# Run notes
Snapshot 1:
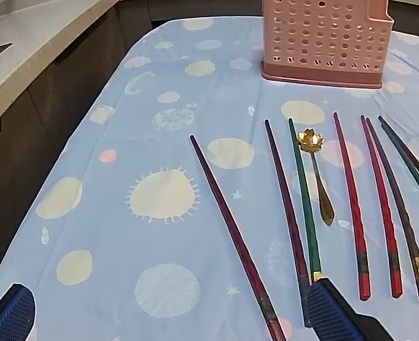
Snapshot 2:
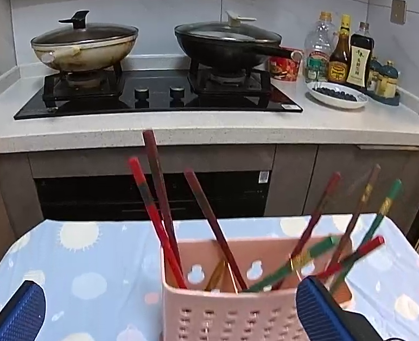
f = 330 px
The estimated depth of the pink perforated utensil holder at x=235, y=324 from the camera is 0.262 metres.
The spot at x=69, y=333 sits 0.329 metres from the camera.
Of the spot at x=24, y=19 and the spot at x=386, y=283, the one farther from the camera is the spot at x=24, y=19.
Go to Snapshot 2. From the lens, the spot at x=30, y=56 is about 1.091 metres away.
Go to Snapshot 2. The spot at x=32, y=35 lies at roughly 1.053 metres from the camera.
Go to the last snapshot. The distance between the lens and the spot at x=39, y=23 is 1.039 metres.
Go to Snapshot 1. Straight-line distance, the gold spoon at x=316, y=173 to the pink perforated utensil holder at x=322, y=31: 0.203 metres.
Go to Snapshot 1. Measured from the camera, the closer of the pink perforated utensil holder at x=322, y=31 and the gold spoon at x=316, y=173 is the gold spoon.
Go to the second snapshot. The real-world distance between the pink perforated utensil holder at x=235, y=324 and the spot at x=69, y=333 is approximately 0.204 metres.
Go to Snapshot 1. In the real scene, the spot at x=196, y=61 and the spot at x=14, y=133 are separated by 0.313 metres, point to point.
